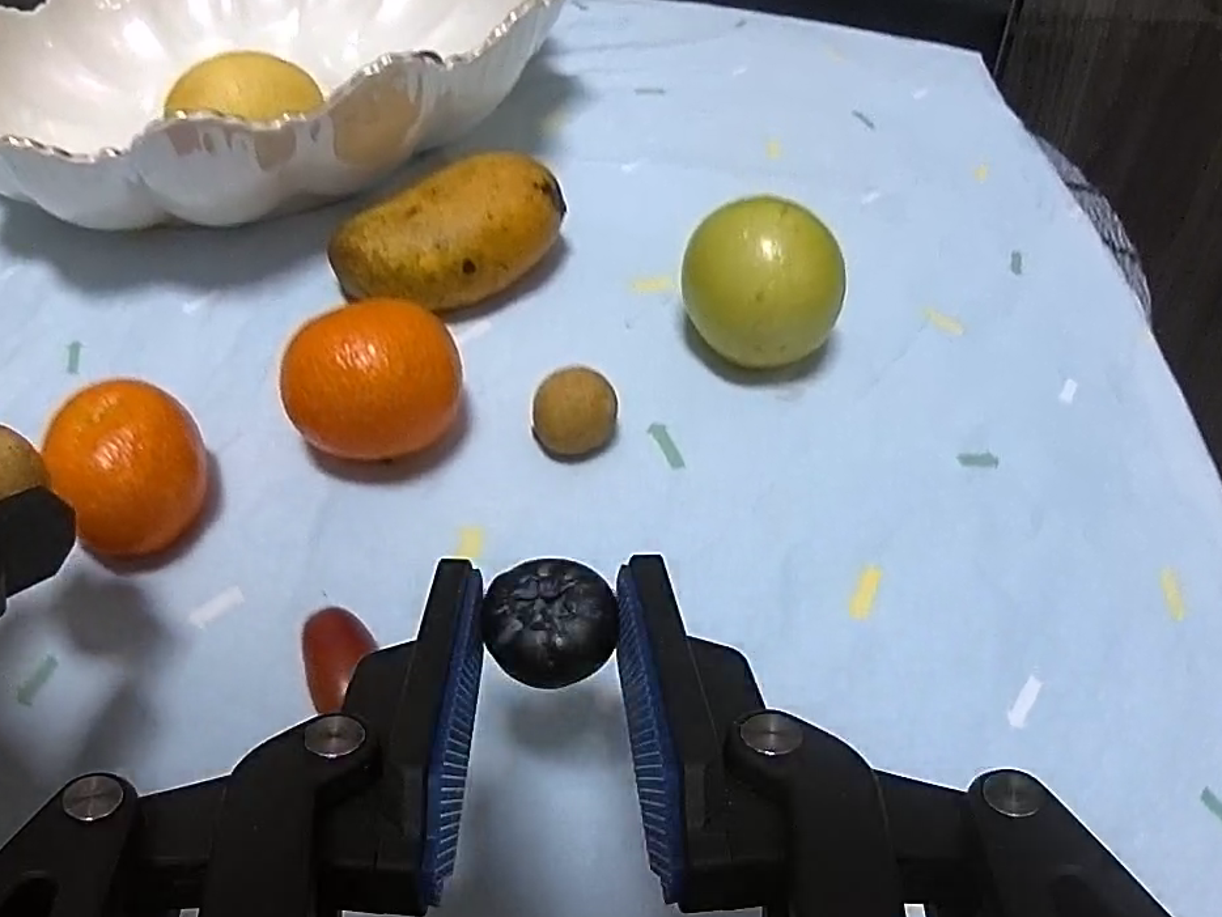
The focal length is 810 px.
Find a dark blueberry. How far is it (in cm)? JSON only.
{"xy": [546, 623], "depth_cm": 11.4}
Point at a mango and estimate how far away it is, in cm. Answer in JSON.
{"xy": [472, 228], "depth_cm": 23.5}
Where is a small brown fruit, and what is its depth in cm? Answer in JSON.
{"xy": [575, 404], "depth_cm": 20.3}
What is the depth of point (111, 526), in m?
0.169
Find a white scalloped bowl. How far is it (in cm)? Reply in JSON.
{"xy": [415, 21], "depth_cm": 38.5}
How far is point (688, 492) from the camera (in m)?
0.201
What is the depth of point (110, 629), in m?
0.168
